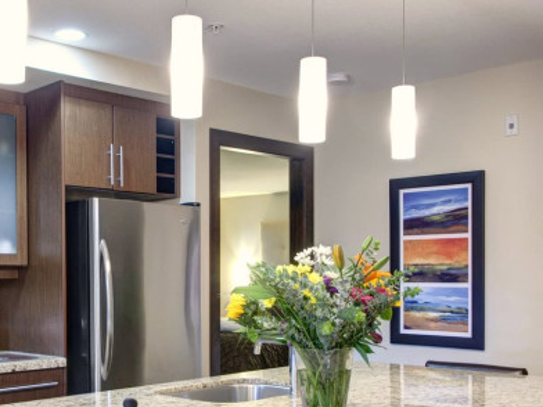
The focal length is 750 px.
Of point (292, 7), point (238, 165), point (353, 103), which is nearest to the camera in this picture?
point (292, 7)

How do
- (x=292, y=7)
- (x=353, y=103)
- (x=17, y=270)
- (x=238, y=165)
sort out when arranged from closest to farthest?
(x=292, y=7), (x=17, y=270), (x=353, y=103), (x=238, y=165)

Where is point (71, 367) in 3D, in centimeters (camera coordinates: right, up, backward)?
(-100, -82, -359)

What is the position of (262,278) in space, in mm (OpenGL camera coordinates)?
(-25, -198, -1948)

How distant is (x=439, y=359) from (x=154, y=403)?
269 cm

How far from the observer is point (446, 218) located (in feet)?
14.7

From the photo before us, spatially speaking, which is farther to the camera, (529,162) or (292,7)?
(529,162)

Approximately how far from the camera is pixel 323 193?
16.6ft

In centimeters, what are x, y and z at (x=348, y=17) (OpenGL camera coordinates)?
(32, 81, -338)

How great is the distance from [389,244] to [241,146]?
3.57ft

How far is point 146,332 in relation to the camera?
3.76 m

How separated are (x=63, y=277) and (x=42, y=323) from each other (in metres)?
0.30

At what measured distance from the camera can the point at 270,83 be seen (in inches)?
178

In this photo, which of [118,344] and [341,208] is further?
[341,208]

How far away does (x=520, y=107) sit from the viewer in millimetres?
4279

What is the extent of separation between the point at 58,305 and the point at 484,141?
2521 mm

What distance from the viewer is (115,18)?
10.7 feet

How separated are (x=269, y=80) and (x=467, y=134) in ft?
3.83

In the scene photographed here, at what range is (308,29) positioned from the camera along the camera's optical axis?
3.52m

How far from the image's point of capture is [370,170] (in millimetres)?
4829

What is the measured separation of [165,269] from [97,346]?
0.60 meters

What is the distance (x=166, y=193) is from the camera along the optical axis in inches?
167

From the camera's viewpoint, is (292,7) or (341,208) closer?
(292,7)
